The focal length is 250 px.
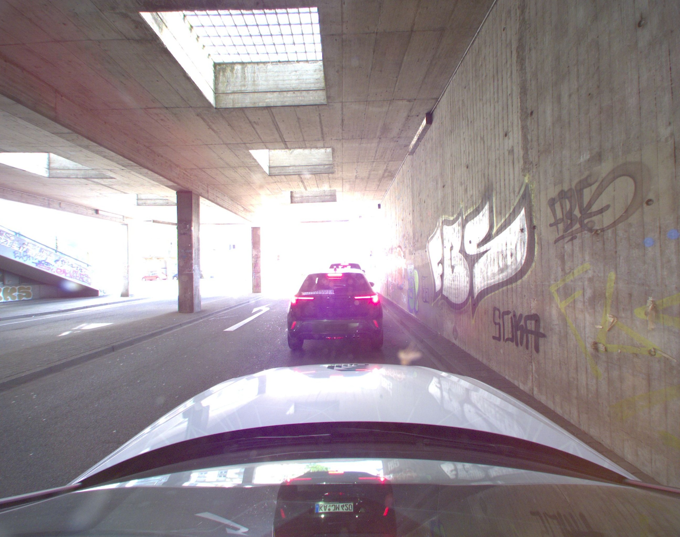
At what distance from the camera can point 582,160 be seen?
85.3 inches

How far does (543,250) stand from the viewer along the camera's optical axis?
8.56ft

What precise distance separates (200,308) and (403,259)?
23.7 ft

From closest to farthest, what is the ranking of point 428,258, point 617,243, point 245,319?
point 617,243, point 428,258, point 245,319

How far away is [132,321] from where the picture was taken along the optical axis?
7.18m

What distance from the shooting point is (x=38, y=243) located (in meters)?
14.1

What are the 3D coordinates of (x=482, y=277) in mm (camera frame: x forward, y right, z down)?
(3759, 2039, 151)

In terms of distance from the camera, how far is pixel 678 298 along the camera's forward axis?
1559 mm

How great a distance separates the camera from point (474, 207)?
3.94 metres

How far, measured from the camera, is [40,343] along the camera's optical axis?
198 inches

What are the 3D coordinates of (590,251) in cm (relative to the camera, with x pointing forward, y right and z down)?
(212, 205, -13)

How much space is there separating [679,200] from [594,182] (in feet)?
1.88

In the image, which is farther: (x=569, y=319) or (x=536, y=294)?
(x=536, y=294)

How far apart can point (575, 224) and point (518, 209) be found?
2.56 ft

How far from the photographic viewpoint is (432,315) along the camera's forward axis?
5931mm

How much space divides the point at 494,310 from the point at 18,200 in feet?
56.3

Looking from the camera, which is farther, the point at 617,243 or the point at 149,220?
the point at 149,220

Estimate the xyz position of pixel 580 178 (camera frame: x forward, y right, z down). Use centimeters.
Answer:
(218, 202, -75)

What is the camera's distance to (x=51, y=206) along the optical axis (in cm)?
1156

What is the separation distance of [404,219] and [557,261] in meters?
6.10

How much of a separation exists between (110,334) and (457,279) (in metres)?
7.49

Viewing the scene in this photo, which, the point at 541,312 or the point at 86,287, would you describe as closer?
the point at 541,312

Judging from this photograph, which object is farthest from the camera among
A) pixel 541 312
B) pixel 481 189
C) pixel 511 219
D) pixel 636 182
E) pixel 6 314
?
pixel 6 314
